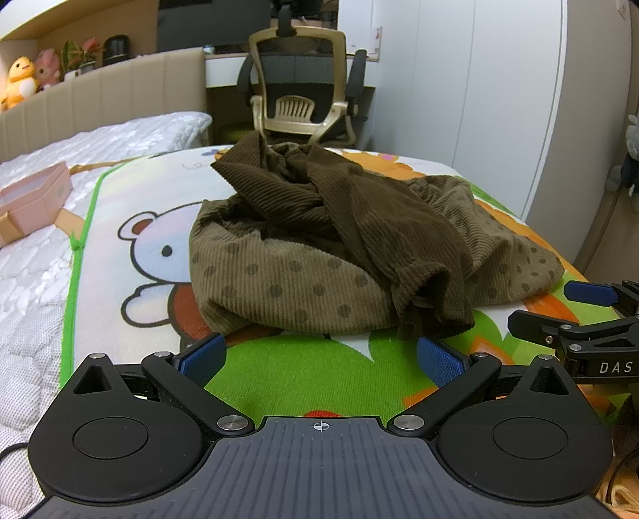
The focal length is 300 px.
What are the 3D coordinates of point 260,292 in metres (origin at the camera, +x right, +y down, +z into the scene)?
(-0.040, 0.020, 0.199)

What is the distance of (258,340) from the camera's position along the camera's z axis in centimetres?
20.6

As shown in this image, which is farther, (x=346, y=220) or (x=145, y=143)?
(x=145, y=143)

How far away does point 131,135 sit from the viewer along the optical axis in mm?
848

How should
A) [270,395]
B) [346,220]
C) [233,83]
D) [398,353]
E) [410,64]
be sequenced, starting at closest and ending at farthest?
[270,395] → [398,353] → [346,220] → [410,64] → [233,83]

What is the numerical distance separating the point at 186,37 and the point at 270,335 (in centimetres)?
186.9

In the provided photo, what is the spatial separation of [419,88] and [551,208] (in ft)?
2.49

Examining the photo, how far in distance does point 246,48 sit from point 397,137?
102.0 centimetres

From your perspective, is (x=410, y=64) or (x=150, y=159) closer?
(x=150, y=159)

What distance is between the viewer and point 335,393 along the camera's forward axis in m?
0.18

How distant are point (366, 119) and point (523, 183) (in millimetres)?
1187

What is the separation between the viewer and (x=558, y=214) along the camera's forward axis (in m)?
0.72

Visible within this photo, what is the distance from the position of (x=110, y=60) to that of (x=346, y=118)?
62.22 inches

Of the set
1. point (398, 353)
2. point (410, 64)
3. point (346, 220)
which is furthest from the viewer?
point (410, 64)

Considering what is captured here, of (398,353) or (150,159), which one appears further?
(150,159)

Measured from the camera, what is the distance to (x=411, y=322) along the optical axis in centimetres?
18.9

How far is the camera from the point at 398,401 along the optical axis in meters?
0.17

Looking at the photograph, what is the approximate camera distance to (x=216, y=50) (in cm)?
133.5

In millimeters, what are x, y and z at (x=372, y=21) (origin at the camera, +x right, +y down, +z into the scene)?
(296, -1368, 1268)

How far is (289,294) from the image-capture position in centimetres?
20.2

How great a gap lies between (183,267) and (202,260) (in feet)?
0.24

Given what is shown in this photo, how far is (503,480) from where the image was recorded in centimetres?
3.7

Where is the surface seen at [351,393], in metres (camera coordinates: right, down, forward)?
(0.020, 0.082, 0.176)
